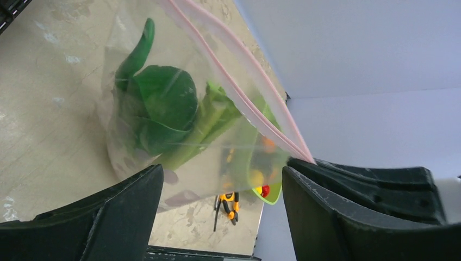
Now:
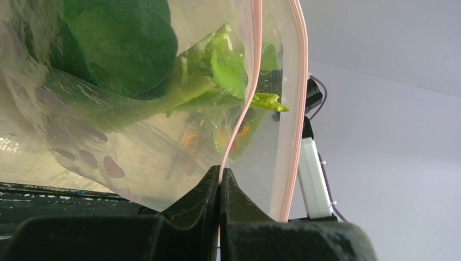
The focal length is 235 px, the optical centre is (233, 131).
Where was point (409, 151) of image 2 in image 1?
[442, 149]
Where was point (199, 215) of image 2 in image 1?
on the gripper
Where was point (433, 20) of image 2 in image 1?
[401, 34]
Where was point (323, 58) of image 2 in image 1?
[326, 92]
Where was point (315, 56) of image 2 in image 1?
[318, 93]
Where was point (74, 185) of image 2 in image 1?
hidden
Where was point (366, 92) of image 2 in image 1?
[376, 109]
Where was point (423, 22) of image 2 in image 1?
[394, 38]
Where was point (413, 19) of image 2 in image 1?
[385, 38]
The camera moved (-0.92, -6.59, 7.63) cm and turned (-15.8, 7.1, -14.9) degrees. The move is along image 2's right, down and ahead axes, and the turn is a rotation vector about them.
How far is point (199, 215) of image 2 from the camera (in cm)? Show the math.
Match in image 1: it moves with the camera, so can't triangulate
Depth ≈ 7.4 cm
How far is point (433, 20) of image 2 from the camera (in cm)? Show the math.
Match in image 1: (401, 34)
Lens distortion: small
With the camera's turn undone = (401, 34) rotated by (15.8, -7.1, 14.9) degrees = (407, 9)
Shift in x = 407 - 433 = -26 px
Pixels from centre = 407 - 233 = 174 px
Depth = (focal length * move right - pixels from centre * move ahead) / shift = (235 * (-0.92) - 174 * 7.63) / (-26) = (-216.2 - 1327.62) / (-26) = -1543.82 / (-26) = 59.4 cm
